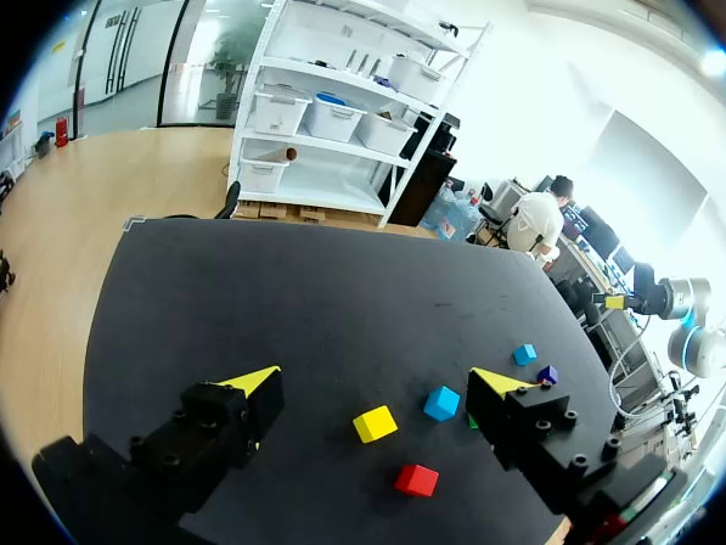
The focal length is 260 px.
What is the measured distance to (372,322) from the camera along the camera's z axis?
0.35m

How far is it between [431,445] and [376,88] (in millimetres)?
1511

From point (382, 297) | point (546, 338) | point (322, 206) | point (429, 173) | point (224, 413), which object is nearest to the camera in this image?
point (224, 413)

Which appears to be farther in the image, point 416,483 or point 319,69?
point 319,69

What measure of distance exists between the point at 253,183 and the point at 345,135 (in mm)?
611

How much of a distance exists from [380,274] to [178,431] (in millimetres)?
389

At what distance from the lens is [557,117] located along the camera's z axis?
1.96 meters

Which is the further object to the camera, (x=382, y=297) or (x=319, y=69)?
(x=319, y=69)

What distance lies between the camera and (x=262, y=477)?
16.9 cm

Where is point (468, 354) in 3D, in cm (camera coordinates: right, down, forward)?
(17.1, 13.3, 37.6)

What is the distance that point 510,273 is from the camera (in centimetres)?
64.8

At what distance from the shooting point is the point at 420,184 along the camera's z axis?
6.119ft

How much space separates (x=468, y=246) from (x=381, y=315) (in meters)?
0.41

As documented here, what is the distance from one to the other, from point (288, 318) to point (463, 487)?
0.31 m

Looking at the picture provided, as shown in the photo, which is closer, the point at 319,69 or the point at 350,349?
the point at 350,349

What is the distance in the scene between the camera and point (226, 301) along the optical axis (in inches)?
11.30

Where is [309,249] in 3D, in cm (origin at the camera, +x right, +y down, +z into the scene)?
(-8.6, -3.6, 40.7)

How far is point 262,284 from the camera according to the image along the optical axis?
0.33 meters

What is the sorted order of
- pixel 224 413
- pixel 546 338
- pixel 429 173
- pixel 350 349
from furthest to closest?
pixel 429 173
pixel 546 338
pixel 350 349
pixel 224 413

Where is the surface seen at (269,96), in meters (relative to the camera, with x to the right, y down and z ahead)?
(-0.462, -0.852, 0.970)

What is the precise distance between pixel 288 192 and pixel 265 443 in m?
1.55

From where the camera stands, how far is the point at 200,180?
1.59 metres

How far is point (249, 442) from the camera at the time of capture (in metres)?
0.08
